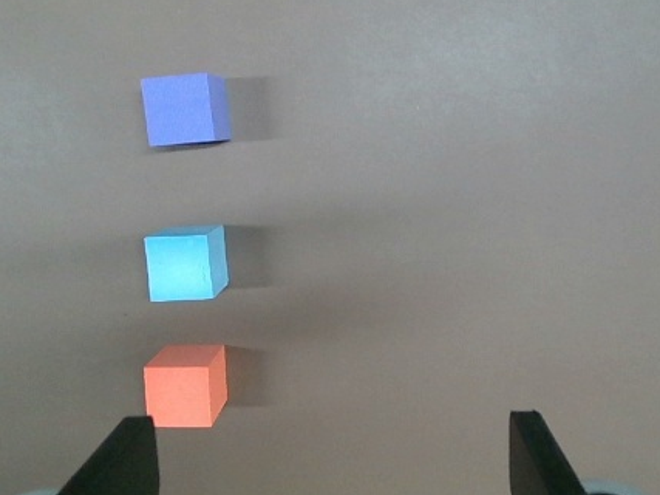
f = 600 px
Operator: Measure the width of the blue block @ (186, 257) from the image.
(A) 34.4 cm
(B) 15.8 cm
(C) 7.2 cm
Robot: C
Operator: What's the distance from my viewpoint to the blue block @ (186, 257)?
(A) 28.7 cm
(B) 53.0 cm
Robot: B
